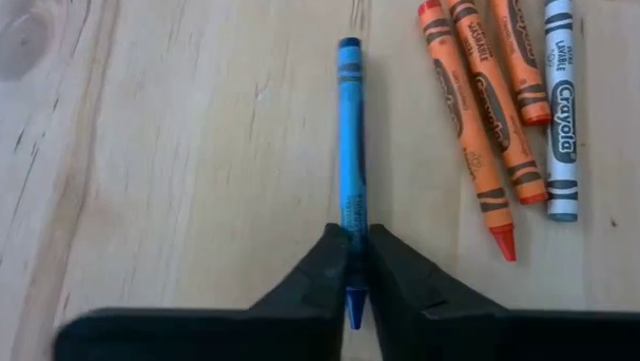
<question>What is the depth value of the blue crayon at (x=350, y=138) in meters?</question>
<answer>Around 0.104 m</answer>
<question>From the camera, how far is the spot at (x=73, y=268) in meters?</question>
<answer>Around 0.105 m</answer>
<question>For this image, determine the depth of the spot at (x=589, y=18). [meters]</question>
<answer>Around 0.123 m</answer>
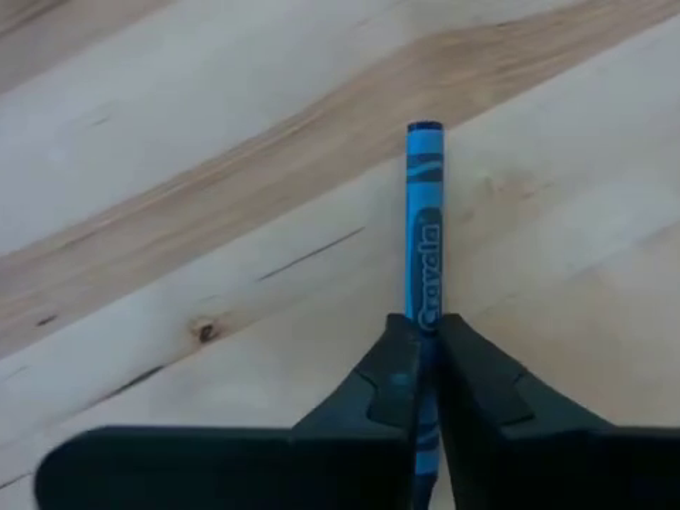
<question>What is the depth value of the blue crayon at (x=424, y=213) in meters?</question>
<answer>Around 0.096 m</answer>
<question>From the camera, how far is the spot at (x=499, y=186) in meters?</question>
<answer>Around 0.101 m</answer>
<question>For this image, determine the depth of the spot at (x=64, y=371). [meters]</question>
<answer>Around 0.116 m</answer>
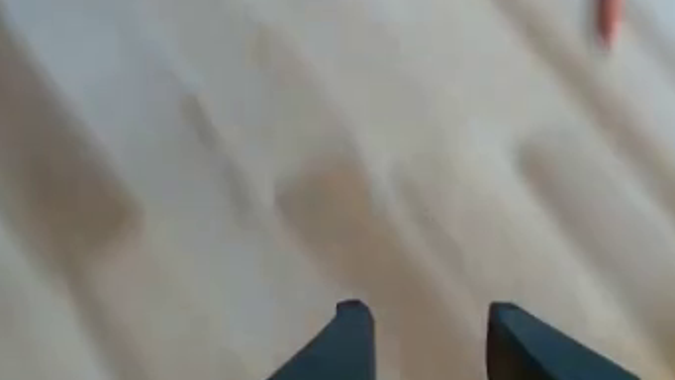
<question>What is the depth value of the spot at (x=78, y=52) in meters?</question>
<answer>Around 0.274 m</answer>
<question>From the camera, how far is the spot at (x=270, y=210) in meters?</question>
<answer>Around 0.260 m</answer>
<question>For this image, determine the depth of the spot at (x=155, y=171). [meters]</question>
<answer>Around 0.263 m</answer>
